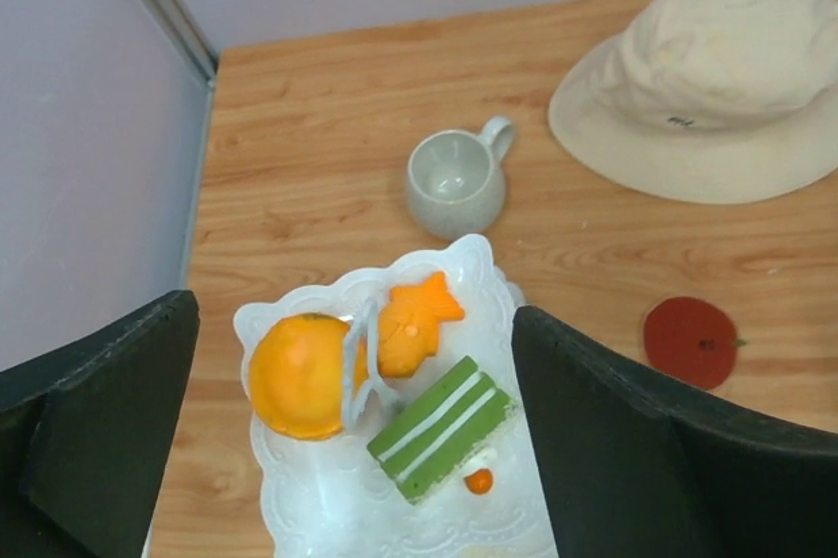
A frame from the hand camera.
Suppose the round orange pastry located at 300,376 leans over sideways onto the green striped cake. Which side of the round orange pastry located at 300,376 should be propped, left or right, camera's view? Right
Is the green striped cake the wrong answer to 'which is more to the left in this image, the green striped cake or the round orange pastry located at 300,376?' Yes
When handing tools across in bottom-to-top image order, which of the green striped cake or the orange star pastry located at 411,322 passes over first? The green striped cake
